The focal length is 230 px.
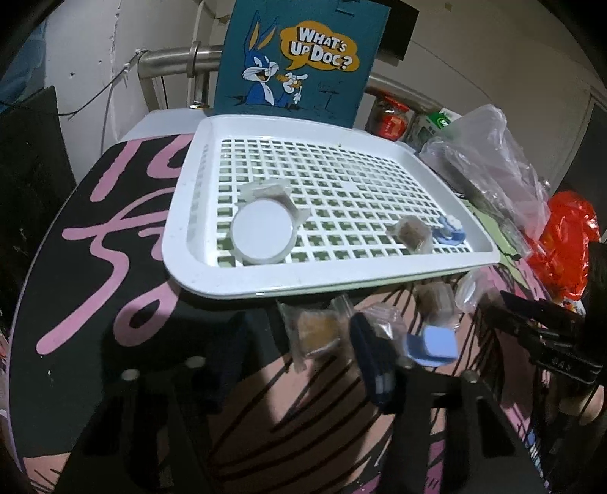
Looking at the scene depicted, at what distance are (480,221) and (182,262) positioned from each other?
0.43 m

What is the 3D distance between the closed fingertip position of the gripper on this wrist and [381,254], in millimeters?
84

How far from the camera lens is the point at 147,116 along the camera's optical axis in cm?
31.2

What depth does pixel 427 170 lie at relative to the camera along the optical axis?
29.0cm

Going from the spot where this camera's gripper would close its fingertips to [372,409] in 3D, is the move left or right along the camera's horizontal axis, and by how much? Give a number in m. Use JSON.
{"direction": "right", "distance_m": 0.041}

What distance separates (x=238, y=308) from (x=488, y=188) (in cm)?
47.6

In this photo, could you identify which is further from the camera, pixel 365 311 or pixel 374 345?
pixel 365 311

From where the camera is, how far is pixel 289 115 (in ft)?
1.16

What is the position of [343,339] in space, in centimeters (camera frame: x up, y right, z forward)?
(-4.5, 2.3, 12.1)

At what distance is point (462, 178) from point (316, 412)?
0.46 metres

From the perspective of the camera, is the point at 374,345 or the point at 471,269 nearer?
the point at 374,345

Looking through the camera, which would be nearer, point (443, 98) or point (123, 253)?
point (123, 253)

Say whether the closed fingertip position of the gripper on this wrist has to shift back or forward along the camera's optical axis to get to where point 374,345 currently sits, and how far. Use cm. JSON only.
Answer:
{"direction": "back", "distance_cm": 4.3}

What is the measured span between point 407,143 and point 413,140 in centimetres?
2.9

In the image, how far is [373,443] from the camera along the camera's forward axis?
0.304ft

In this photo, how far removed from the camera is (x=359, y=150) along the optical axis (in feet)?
1.04

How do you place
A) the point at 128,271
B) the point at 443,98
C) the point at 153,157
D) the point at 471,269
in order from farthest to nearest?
the point at 443,98 → the point at 153,157 → the point at 471,269 → the point at 128,271

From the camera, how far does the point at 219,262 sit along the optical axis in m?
0.14

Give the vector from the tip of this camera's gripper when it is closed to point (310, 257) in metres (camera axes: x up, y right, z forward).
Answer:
(0.034, 0.006, 0.023)

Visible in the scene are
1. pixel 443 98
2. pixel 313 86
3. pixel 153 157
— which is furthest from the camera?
pixel 443 98

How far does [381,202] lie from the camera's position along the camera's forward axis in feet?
0.75

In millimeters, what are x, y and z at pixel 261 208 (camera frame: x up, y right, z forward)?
(28, -23, 133)

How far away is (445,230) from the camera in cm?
20.2

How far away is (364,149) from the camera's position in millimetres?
320

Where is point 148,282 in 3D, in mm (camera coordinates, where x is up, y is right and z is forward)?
(-17, -96, 124)

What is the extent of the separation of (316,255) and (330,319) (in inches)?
1.94

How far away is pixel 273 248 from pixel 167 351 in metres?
0.08
